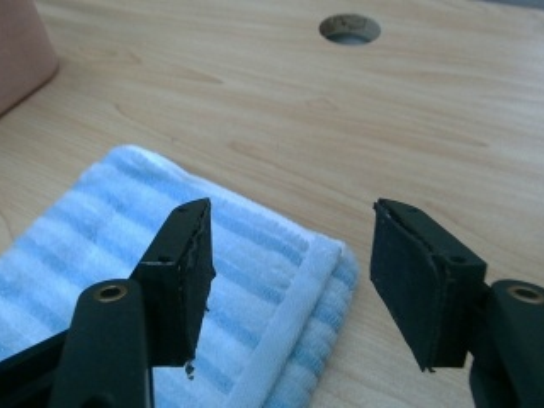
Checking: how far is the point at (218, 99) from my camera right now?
24.9 cm.
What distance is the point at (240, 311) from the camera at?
14.4 cm.
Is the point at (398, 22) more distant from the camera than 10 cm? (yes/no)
Yes.
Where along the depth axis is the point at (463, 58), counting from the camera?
27.0 cm.
